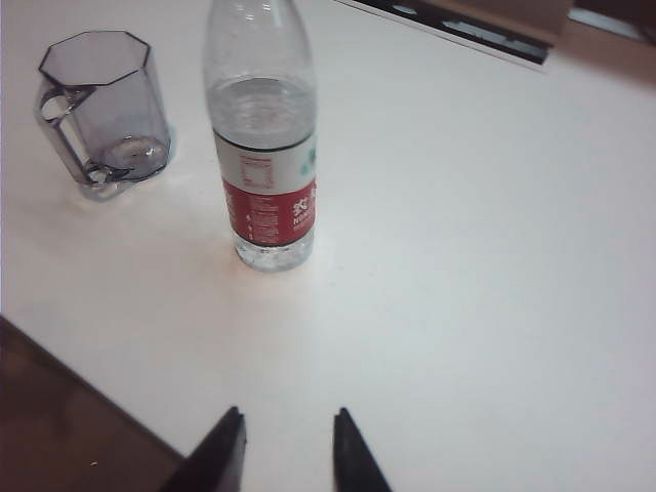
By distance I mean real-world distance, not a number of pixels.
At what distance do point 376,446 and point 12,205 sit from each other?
347mm

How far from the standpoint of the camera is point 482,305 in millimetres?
355

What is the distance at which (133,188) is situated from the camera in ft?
1.34

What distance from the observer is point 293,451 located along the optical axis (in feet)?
0.93

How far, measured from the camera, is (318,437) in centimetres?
28.9

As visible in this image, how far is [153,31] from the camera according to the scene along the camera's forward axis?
572mm

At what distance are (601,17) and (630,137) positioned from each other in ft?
0.79

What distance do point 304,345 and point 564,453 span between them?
0.18m

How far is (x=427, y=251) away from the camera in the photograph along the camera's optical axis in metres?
0.39

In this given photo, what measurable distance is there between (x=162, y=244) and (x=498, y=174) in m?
0.31

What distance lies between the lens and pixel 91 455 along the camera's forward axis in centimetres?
27.4

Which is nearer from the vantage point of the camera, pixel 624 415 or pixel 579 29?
pixel 624 415

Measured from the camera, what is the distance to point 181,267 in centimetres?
36.1

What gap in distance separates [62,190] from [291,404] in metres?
0.28

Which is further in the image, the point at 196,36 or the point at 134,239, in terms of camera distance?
the point at 196,36

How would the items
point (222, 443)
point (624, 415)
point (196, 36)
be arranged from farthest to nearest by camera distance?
point (196, 36) > point (624, 415) > point (222, 443)

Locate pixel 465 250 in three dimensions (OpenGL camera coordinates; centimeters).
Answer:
(10.9, -0.5, -38.7)

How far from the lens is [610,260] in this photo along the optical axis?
0.39 metres

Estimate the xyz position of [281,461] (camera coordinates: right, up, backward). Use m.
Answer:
(-0.031, -0.129, -0.279)

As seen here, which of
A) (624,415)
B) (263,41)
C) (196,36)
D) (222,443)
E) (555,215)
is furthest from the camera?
(196,36)

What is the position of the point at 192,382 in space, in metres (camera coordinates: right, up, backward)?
(-0.092, -0.090, -0.305)

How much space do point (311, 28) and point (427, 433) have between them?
0.51 metres
